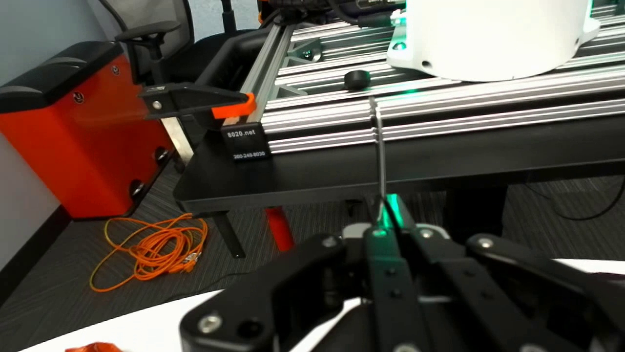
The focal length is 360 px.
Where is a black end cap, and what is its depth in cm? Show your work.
Pixel: (246, 142)
Endpoints: (226, 145), (266, 139)
Span in pixels = sqrt((266 - 226)^2 + (145 - 139)^2) = 40 px
True span ≈ 3.8 cm
Distance from the camera = focal length * true span / span in pixels = 360 * 3.8 / 40 = 34.2 cm
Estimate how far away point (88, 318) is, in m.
1.320
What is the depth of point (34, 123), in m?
1.438
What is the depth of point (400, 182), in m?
0.279
